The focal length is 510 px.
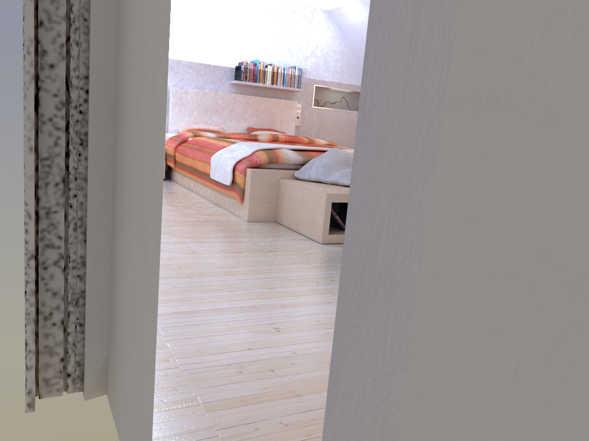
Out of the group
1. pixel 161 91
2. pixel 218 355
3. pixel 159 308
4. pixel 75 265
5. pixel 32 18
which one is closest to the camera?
pixel 161 91

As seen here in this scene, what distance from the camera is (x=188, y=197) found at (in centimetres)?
428

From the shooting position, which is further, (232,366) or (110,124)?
(232,366)

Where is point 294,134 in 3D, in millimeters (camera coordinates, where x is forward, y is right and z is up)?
(6847, 4, 1162)

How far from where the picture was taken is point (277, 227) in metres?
3.40

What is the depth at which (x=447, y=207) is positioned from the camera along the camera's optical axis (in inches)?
29.7

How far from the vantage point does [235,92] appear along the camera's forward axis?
6.36 metres

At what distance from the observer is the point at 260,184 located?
3455 mm

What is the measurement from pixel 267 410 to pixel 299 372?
22 cm

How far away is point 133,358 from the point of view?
36.0 inches

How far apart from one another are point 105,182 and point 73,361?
17.2 inches

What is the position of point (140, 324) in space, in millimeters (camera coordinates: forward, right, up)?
(857, -259, -175)

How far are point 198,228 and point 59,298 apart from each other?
6.46 feet

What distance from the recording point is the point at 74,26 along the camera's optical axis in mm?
1064

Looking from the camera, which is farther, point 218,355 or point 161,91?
point 218,355

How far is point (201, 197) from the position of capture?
4342mm

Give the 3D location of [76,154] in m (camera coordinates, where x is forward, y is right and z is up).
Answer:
(1.12, -0.48, 0.15)

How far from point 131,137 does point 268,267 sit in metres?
1.56

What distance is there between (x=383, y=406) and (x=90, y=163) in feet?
2.54

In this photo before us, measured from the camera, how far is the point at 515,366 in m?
0.90

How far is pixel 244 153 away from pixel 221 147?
535 millimetres

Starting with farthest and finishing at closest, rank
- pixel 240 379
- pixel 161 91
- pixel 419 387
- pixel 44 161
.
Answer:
1. pixel 240 379
2. pixel 44 161
3. pixel 419 387
4. pixel 161 91

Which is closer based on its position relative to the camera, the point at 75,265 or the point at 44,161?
the point at 44,161
